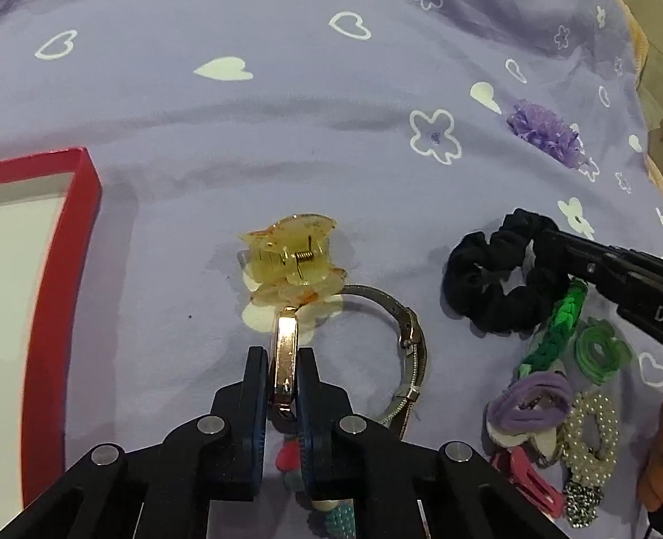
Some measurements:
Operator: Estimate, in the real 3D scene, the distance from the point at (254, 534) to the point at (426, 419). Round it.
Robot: 8 cm.
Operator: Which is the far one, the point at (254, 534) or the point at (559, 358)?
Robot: The point at (559, 358).
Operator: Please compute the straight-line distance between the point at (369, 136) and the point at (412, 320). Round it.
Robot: 11 cm.
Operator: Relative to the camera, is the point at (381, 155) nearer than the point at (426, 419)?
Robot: No.
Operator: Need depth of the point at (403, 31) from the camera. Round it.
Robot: 27 cm.
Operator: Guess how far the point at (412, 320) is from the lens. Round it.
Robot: 14 cm.
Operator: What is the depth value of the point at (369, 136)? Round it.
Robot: 19 cm.
